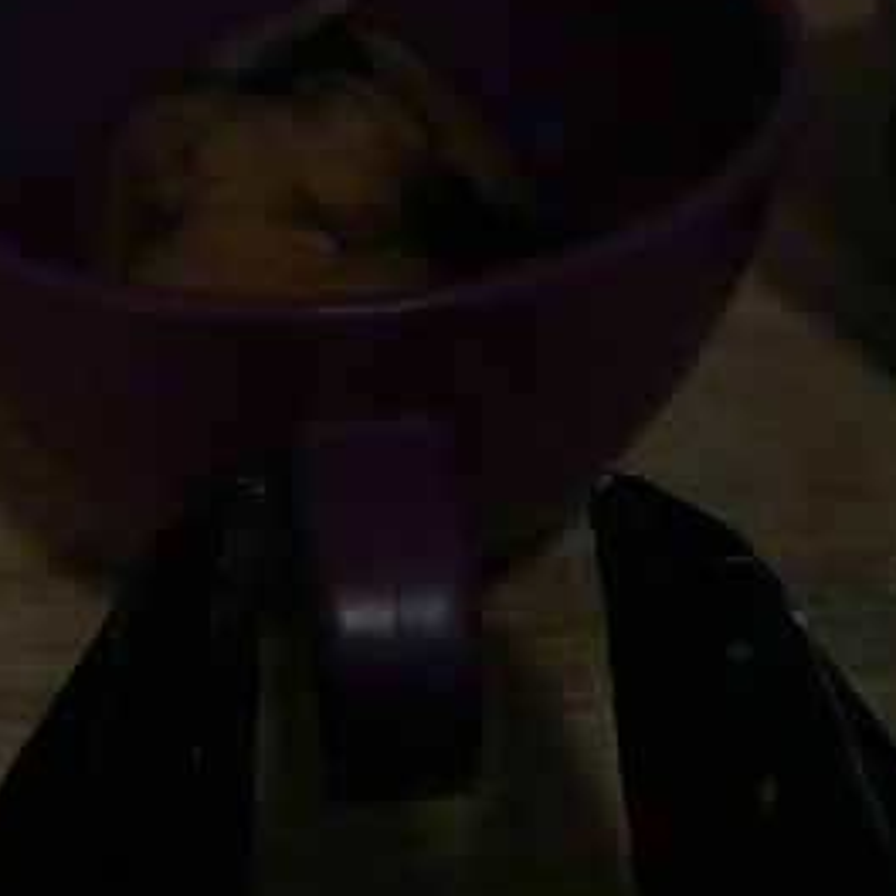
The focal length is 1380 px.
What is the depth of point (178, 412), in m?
0.118
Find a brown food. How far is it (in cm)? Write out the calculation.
Position in the image: (300, 174)
Opposite edges: (123, 139), (493, 139)
Span in pixels = 493 - 123 = 370 px
Actual span ≈ 4.6 cm
Depth = focal length × actual span / span in pixels = 1380 × 4.6 / 370 = 17.2 cm
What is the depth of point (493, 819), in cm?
13.6
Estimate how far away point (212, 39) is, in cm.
18.4
